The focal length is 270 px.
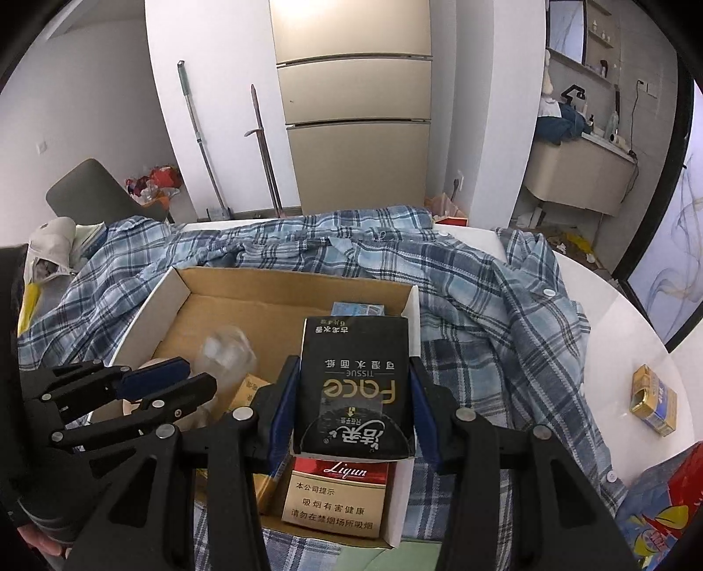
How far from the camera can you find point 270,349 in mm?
214

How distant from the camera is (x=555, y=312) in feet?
0.571

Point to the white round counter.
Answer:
[615,325]

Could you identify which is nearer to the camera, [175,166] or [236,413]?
[236,413]

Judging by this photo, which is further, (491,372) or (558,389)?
(491,372)

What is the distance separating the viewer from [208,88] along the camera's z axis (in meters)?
1.007

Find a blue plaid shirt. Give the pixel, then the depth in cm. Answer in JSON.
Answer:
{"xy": [483, 289], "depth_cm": 22.2}

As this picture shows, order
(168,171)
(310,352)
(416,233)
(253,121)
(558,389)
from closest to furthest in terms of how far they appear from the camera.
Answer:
(310,352) < (558,389) < (416,233) < (253,121) < (168,171)

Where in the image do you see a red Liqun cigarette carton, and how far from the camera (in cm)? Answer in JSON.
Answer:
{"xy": [335, 496], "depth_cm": 12.0}

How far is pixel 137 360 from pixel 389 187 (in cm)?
101.4

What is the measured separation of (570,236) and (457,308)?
78.72 inches

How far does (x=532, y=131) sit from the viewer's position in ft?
2.586

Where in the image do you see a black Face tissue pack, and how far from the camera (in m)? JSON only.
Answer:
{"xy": [353, 390], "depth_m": 0.100}

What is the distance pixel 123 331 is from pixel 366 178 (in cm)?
95.1

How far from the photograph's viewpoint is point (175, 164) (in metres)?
2.409

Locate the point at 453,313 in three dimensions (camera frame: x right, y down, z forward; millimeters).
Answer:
(89, 17, 223)

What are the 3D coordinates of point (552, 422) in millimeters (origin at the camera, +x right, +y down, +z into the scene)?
(130, 83, 122)

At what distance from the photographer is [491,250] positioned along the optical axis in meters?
0.295

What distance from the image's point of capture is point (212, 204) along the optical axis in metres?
1.615

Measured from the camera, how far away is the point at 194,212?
184.0cm

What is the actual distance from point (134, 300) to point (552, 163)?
1448 mm
